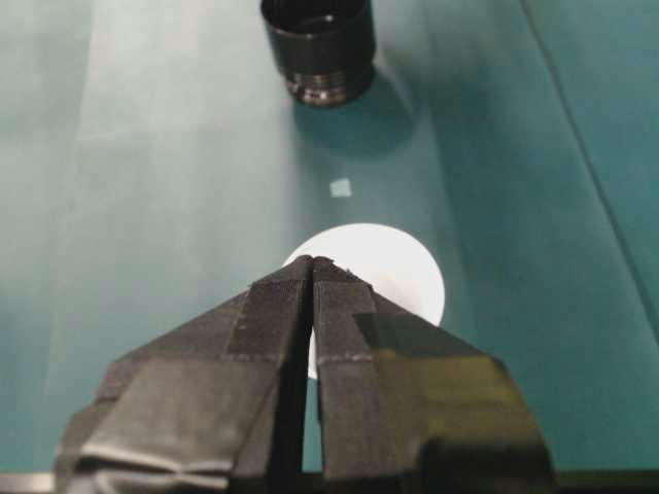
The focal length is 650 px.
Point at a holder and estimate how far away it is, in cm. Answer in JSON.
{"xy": [317, 46], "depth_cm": 38.6}
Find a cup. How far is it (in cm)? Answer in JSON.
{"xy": [412, 279], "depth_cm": 34.6}
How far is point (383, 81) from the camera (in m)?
0.445
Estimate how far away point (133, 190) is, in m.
0.427
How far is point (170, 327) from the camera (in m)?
0.368
